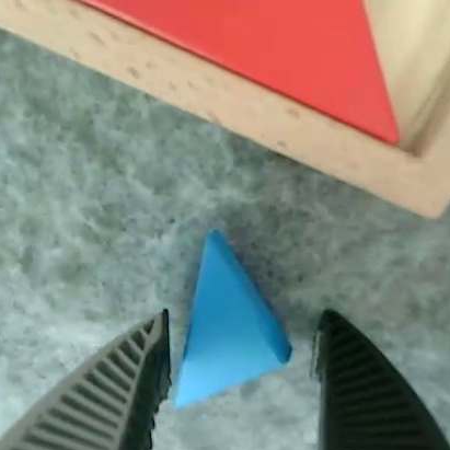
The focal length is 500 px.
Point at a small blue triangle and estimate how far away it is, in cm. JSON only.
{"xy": [238, 344], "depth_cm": 11.1}
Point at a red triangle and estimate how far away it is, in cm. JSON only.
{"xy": [308, 49], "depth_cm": 8.8}
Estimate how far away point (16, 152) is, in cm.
10.7
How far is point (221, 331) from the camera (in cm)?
11.1
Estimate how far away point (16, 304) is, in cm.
12.0
